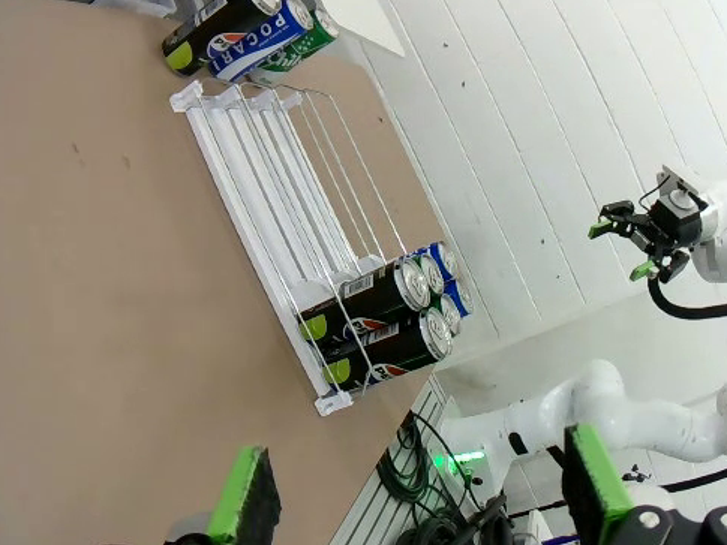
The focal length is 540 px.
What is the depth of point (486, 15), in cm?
186.3
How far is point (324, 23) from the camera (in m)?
0.63
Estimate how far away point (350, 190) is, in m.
0.83
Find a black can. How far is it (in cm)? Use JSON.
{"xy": [381, 298], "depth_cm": 52.6}
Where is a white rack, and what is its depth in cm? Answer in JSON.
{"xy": [297, 246], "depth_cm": 62.5}
